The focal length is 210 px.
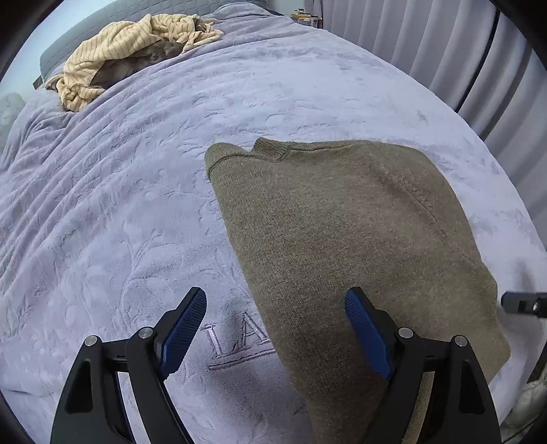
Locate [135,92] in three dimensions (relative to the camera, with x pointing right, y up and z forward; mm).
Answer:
(-331, 332, 334)

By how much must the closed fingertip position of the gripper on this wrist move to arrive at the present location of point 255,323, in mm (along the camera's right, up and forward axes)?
(-14, -31, 10)

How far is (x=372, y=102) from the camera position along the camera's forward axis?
0.28 meters

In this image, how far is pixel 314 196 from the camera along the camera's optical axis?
150 millimetres

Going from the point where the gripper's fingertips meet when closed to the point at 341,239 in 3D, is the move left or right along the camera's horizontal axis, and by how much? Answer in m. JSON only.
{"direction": "right", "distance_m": 0.043}

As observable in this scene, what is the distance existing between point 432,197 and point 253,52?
1.795ft

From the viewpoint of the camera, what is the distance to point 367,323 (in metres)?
0.08

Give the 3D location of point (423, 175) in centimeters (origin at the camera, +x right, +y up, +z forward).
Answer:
(15.0, 5.8, 16.9)

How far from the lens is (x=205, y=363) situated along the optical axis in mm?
126

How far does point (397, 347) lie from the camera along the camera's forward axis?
6.4cm

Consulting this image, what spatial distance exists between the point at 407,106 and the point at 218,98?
0.34 m

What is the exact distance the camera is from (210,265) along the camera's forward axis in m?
0.16

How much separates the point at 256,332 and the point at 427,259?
0.14 m

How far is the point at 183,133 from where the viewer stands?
22.8 centimetres

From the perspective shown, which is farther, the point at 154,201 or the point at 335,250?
the point at 154,201

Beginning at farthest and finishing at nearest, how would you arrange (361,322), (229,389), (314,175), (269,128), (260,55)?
(260,55) → (269,128) → (314,175) → (229,389) → (361,322)

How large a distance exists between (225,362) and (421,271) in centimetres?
15.6

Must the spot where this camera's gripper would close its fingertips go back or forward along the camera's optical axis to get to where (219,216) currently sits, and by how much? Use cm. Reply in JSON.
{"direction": "forward", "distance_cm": 4.8}

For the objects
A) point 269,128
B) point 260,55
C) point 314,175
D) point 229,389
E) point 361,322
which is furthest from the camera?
point 260,55

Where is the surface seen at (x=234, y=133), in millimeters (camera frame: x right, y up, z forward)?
(-47, 116, 225)

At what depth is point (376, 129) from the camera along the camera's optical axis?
0.24 m

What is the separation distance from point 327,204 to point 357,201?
0.088 ft

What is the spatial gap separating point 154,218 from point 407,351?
0.21m

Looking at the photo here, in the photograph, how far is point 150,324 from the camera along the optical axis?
13.6 centimetres

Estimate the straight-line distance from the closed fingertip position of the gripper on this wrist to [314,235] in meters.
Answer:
0.04

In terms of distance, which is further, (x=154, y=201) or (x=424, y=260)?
(x=154, y=201)

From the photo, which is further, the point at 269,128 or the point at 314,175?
the point at 269,128
